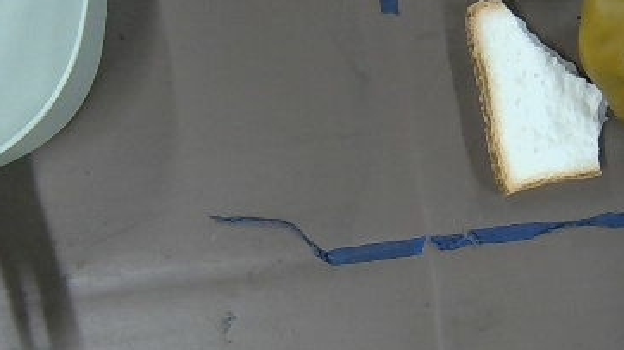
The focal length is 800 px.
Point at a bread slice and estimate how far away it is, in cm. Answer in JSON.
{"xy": [542, 112], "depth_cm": 45.2}
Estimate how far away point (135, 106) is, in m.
0.46
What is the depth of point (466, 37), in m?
0.46
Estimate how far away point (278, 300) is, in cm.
47.0
